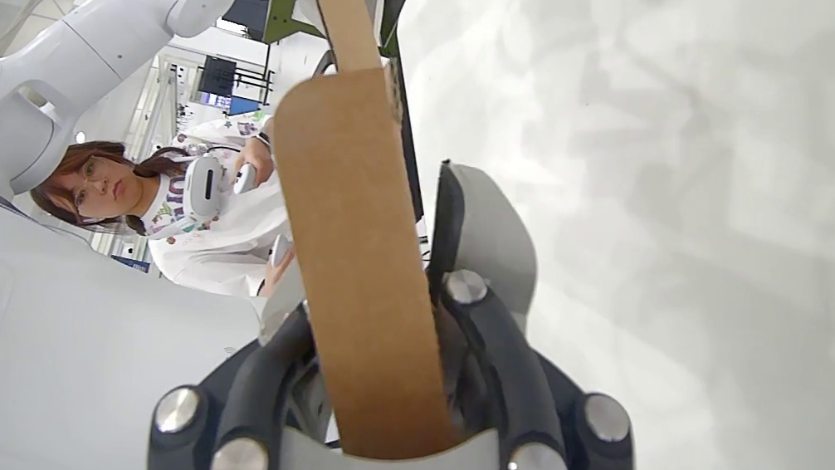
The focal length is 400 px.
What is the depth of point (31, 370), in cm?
29.4
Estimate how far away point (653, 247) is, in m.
0.220
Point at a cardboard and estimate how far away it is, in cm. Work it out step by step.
Position in the image: (338, 148)
Edges: (277, 167), (401, 143)
Size in pixels = √((401 − 277)² + (167 − 143)²) = 126 px
Physical size ≈ 2.3 cm
Distance = focal length × physical size / size in pixels = 400 × 2.3 / 126 = 7.3 cm
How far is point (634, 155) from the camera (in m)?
0.239
